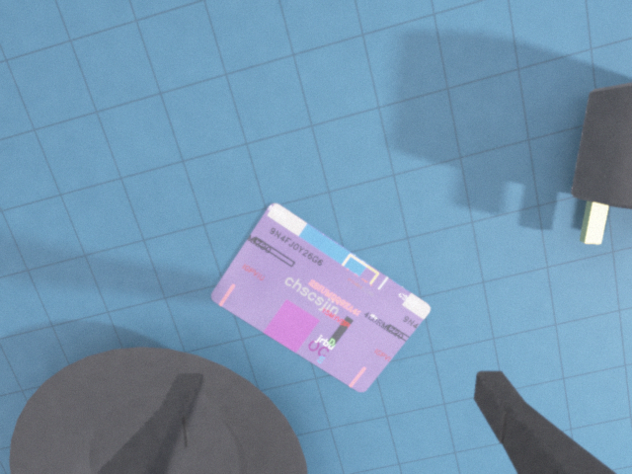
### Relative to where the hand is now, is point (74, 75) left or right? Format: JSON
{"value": "left"}

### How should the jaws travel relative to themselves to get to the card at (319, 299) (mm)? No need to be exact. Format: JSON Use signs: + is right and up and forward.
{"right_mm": -6, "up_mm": 12, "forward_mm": 48}

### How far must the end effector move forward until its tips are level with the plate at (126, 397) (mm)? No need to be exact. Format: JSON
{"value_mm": 45}

